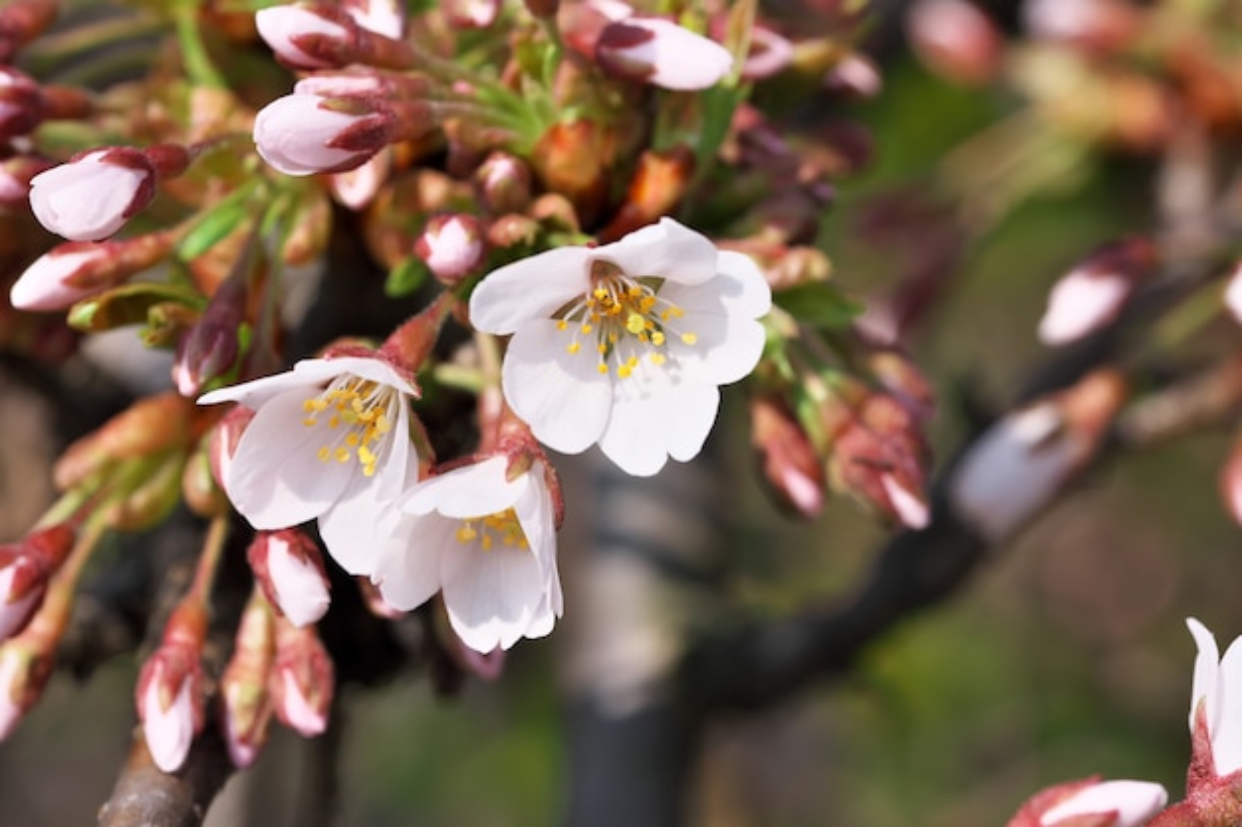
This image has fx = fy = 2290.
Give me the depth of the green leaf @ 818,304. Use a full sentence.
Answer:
The distance from the camera to the green leaf @ 818,304 is 0.250 metres.
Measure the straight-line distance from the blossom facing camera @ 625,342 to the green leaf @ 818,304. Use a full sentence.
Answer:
Taking depth into account, the blossom facing camera @ 625,342 and the green leaf @ 818,304 are 0.024 metres apart.
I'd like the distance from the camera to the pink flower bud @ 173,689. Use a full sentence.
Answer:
Looking through the camera, the pink flower bud @ 173,689 is about 0.238 metres away.
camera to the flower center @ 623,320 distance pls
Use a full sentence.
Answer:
The photo places the flower center @ 623,320 at a depth of 0.241 metres.
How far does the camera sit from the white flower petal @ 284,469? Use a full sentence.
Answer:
Relative to the camera, the white flower petal @ 284,469 sits at a depth of 0.230 metres.
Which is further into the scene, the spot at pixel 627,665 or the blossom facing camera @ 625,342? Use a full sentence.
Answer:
As for the spot at pixel 627,665 and the blossom facing camera @ 625,342, the farther away is the spot at pixel 627,665.
